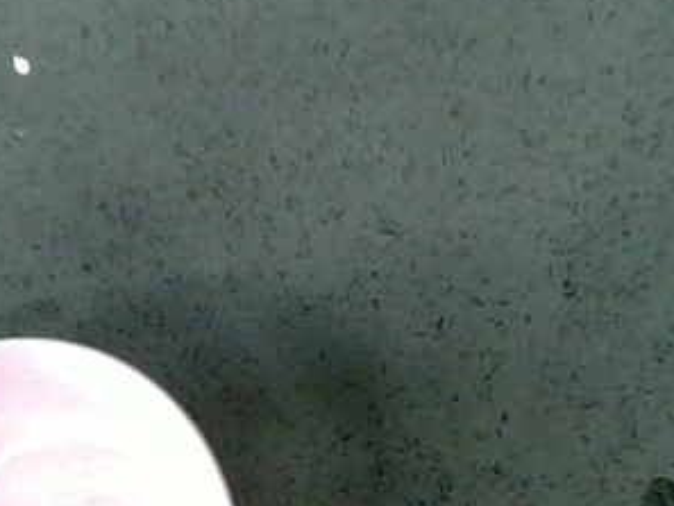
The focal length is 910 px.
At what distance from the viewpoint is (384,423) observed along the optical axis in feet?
0.81

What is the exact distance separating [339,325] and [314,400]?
23 millimetres

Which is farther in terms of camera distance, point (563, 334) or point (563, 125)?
point (563, 125)

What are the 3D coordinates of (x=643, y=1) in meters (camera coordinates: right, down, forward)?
(0.092, -0.076, 0.299)

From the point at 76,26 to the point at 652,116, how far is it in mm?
197

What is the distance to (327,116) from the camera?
0.29 metres

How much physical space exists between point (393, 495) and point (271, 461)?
0.03m

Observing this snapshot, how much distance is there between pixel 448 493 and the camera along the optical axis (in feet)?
0.78

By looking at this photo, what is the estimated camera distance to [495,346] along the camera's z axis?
0.25 meters

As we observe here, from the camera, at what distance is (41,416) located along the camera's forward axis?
24.1 cm

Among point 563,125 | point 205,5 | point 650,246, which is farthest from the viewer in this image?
point 205,5

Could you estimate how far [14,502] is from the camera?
0.800 ft

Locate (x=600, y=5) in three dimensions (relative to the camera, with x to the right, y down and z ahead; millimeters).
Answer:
(80, -76, 300)

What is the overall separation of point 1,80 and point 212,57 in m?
0.08

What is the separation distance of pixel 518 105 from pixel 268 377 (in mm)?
112

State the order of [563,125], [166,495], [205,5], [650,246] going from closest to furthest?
[166,495] < [650,246] < [563,125] < [205,5]

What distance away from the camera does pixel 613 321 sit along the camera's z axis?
0.829 feet

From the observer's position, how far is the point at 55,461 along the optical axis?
24.7 cm

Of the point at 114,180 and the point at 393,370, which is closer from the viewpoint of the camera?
the point at 393,370

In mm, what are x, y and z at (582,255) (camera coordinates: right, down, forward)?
(66, 1, 262)

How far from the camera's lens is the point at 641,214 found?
26.6 cm

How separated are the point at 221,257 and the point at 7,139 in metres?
0.10

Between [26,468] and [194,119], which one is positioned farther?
[194,119]
